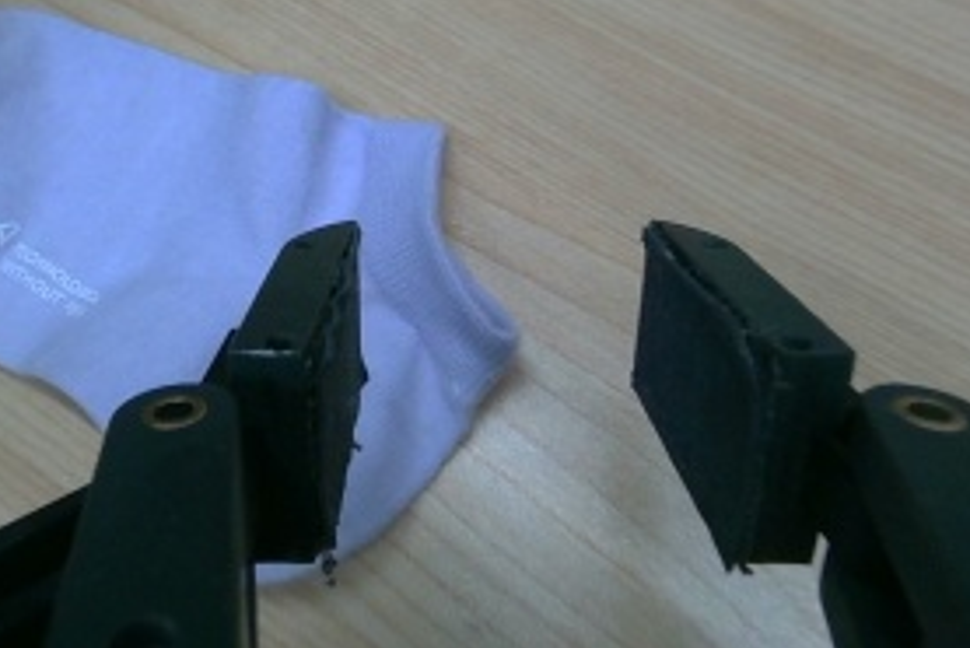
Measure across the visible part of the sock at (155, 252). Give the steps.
Physical size ≈ 7.9 cm
Edge pixels: (78, 401), (248, 74)
Apparent size = √((248 − 78)² + (401 − 74)²) = 369 px
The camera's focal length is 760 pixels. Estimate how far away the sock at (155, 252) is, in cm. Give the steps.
Distance = focal length × physical size / apparent size = 760 × 7.9 / 369 = 16.3 cm
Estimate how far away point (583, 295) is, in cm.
15.0
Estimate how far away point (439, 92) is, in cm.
17.8
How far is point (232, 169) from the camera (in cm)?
16.5
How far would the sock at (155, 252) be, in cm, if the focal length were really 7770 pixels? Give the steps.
Distance = focal length × physical size / apparent size = 7770 × 7.9 / 369 = 166.3 cm
